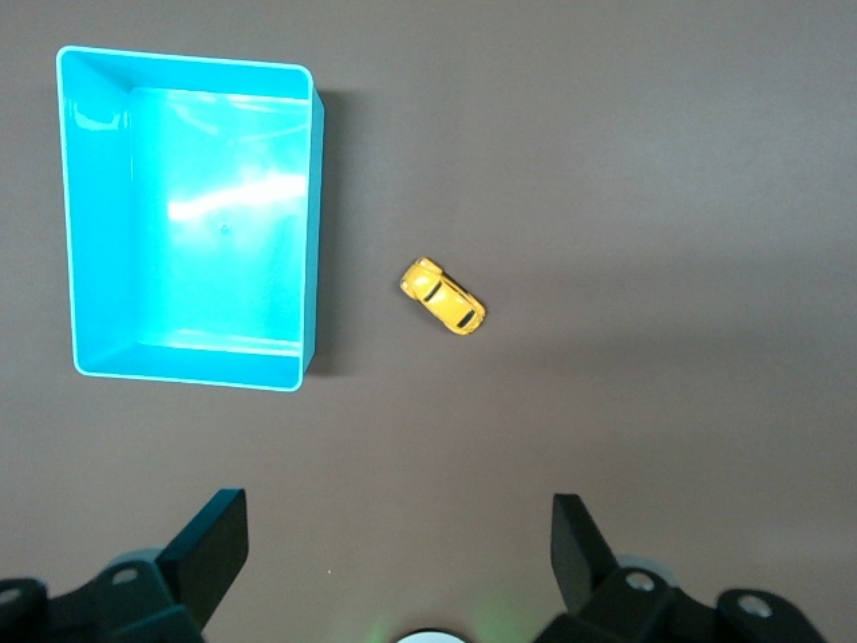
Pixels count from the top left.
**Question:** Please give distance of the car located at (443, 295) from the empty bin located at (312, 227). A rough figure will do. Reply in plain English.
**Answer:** approx 163 mm

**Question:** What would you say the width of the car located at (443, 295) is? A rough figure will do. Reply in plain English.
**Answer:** Close to 43 mm.

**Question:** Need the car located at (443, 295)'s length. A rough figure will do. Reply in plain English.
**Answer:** Somewhere around 105 mm.

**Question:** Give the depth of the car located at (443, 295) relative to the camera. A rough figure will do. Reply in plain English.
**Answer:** I'd estimate 594 mm.

